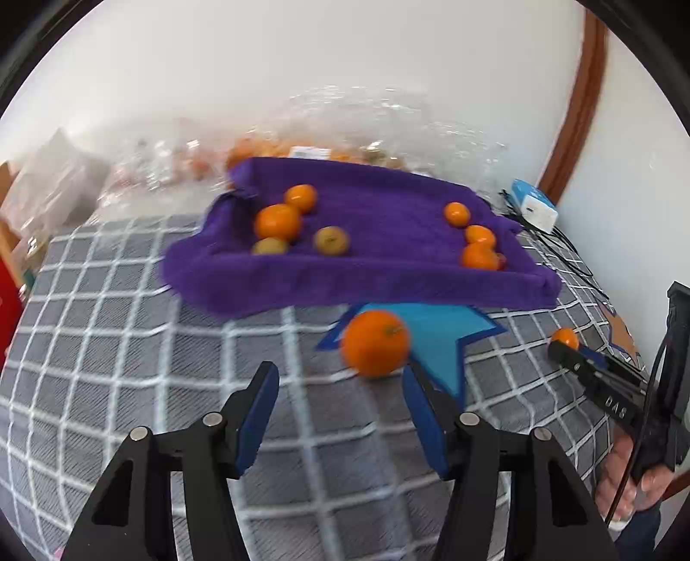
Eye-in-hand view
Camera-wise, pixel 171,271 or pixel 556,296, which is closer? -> pixel 171,271
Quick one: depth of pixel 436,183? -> roughly 34.3 cm
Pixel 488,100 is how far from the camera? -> roughly 37.3 cm
